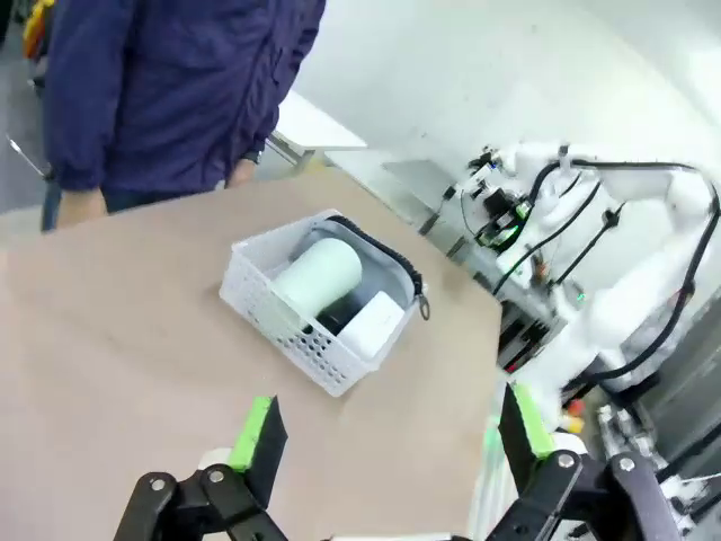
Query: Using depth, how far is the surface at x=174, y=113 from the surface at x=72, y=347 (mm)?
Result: 355
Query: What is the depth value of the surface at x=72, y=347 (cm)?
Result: 30
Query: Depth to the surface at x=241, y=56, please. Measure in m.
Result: 0.50
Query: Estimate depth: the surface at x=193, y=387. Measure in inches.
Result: 14
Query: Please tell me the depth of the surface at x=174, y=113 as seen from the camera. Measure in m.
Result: 0.49
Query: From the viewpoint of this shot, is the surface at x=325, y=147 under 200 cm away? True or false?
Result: True.
